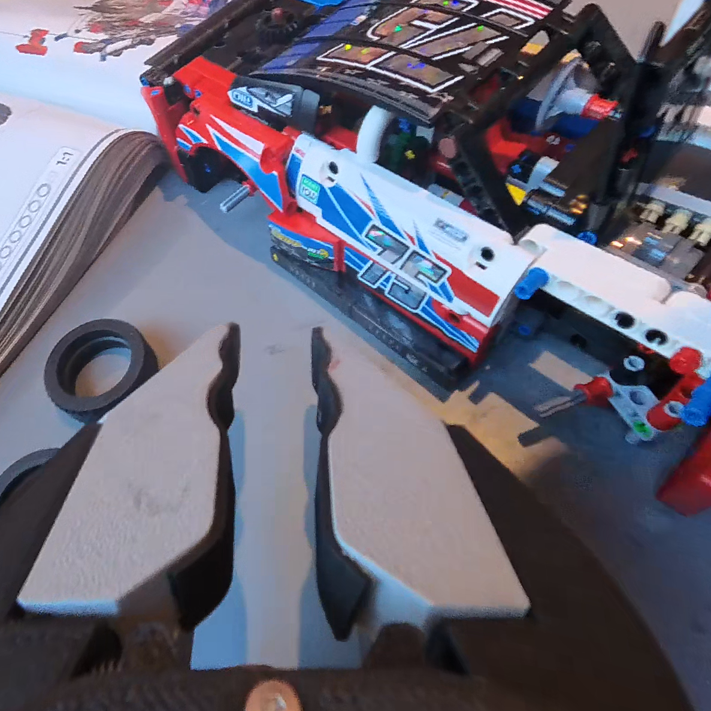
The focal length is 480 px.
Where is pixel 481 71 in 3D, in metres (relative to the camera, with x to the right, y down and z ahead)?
(0.035, -0.086, 0.159)

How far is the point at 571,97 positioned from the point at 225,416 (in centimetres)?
16.0

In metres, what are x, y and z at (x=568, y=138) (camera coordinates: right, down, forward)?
(0.080, -0.085, 0.212)

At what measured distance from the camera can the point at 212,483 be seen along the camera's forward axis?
78mm

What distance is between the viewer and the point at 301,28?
209 millimetres

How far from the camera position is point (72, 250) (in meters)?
0.205

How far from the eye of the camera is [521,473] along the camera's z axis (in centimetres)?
16.9

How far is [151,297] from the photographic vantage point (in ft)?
0.681

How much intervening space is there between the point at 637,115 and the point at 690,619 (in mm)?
135

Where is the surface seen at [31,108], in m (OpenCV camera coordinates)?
(-0.168, -0.126, 0.228)

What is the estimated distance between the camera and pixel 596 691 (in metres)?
0.059

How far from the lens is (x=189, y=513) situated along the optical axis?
72 mm

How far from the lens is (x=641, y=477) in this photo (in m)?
0.168

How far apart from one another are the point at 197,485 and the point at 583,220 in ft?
0.448

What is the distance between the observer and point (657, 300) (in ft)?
0.472
